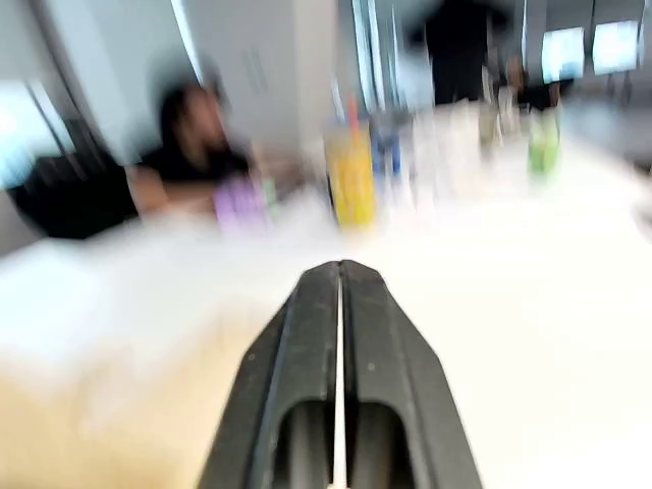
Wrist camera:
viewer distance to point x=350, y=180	0.544 meters.
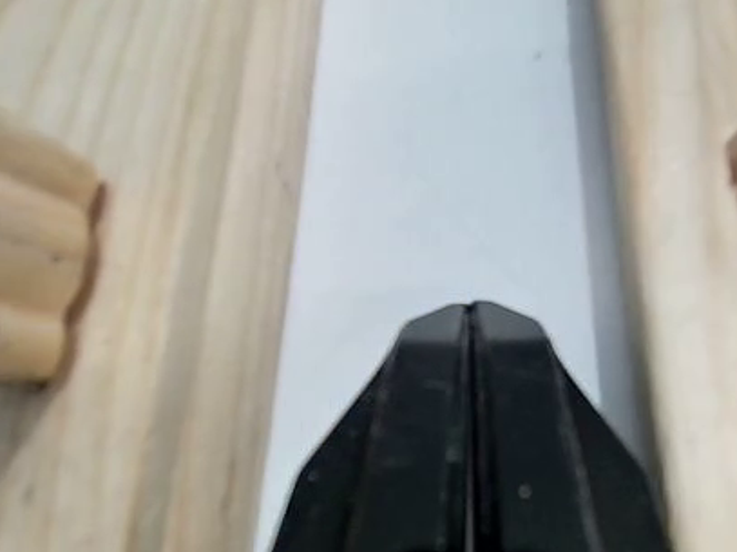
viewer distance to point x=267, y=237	0.116 meters.
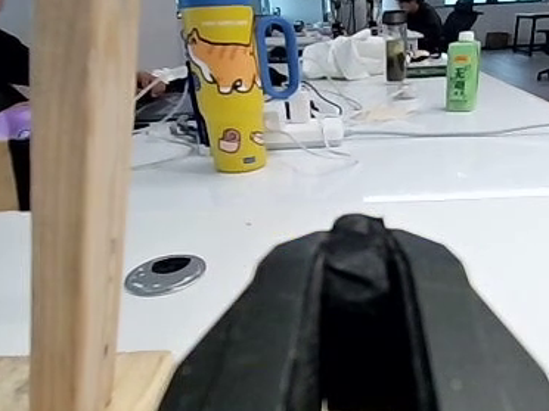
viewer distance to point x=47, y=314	0.166 meters.
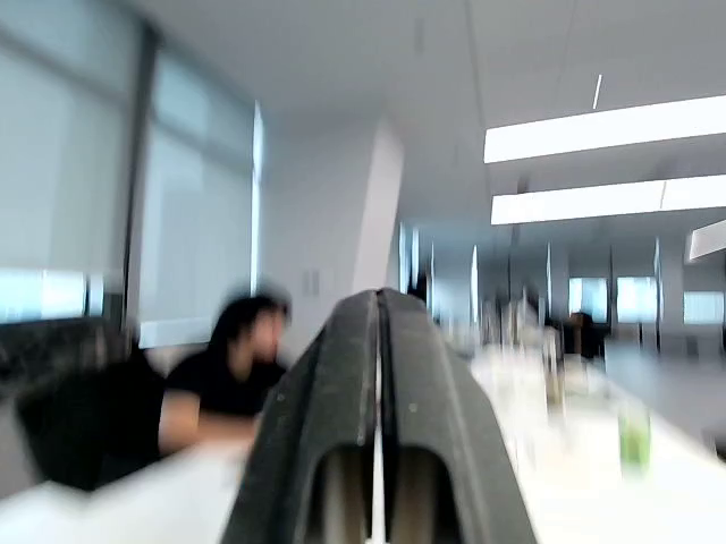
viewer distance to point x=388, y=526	0.060 meters.
